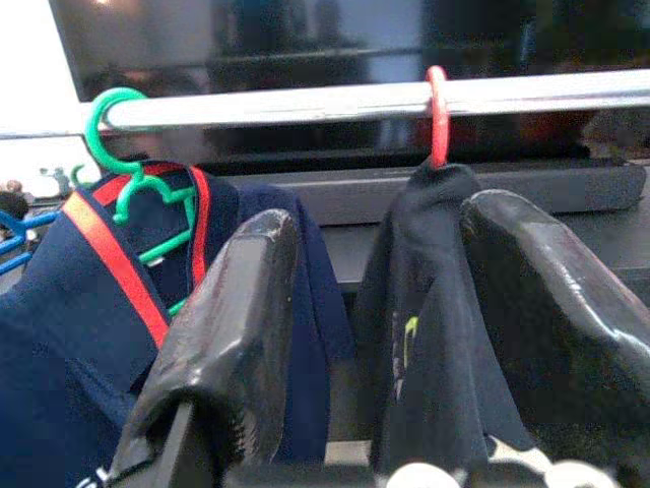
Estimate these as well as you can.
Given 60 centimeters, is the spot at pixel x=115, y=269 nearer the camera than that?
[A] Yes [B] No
A
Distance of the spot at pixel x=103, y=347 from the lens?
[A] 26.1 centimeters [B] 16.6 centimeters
A
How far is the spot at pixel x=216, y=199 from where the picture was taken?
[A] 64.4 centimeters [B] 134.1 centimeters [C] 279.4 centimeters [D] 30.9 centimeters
D
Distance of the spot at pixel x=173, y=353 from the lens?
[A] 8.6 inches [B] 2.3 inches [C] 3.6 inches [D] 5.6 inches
B
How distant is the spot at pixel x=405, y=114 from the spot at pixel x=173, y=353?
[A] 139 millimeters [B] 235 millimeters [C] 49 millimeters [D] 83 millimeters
B
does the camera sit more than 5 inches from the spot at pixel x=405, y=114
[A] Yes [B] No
A
